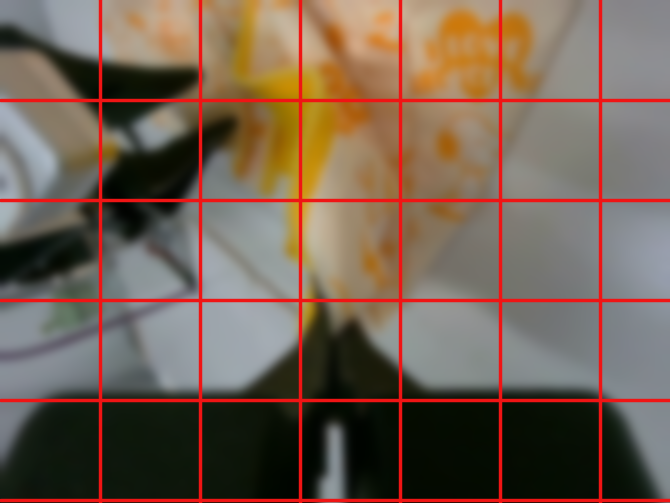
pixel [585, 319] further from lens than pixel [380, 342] no
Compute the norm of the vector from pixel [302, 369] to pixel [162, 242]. 502 millimeters
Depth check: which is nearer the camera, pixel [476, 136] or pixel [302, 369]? pixel [302, 369]
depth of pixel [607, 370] 185 millimeters
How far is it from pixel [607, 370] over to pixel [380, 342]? 148 millimeters
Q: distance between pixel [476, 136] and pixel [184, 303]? 525 millimeters
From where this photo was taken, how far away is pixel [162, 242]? 535 millimeters
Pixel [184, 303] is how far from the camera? 600 millimeters
